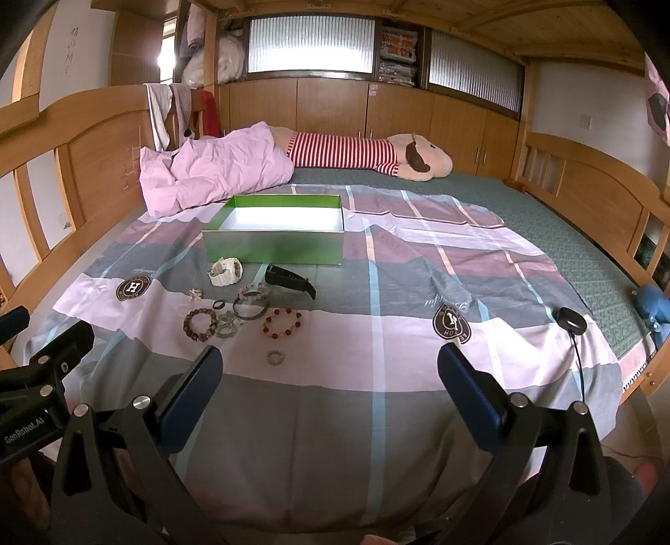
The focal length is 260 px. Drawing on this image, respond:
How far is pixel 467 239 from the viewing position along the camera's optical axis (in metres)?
0.618

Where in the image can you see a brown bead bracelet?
[200,324]

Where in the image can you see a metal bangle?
(250, 309)

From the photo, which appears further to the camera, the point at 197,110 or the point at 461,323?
the point at 197,110

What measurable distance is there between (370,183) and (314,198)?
0.445 m

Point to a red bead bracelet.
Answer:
(283, 324)

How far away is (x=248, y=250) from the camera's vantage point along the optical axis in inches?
18.39

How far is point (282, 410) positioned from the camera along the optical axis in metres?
0.257

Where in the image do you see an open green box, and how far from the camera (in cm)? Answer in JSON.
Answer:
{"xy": [272, 247], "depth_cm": 46.5}

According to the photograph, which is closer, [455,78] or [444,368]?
[444,368]

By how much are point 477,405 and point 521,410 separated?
0.056 feet

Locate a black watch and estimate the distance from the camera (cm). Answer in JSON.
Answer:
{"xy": [290, 280], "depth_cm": 42.5}

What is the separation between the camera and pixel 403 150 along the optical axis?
107.5cm

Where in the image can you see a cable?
[579,363]

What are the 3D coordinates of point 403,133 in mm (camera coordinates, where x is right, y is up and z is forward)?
(404, 783, 1252)

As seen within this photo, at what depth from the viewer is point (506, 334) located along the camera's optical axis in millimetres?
333

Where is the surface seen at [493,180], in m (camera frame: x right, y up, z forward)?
(1.031, 0.589, 1.326)

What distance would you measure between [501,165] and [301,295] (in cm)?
166.5

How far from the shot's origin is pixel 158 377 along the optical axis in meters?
0.263

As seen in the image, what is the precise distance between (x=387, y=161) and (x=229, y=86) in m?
0.964

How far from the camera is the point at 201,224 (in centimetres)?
61.7

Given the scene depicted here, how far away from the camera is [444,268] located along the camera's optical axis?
50.0 cm
